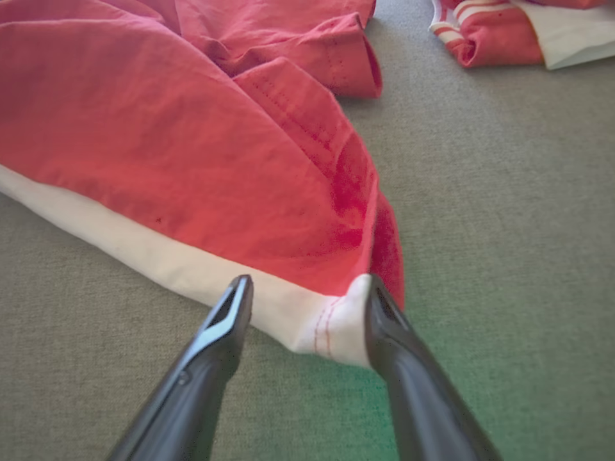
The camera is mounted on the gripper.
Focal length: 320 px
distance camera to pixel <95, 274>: 13.3 cm
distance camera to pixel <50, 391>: 11.5 cm
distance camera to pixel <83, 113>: 15.5 cm
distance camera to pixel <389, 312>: 8.6 cm
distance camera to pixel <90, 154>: 15.3 cm
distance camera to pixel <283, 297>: 11.6 cm
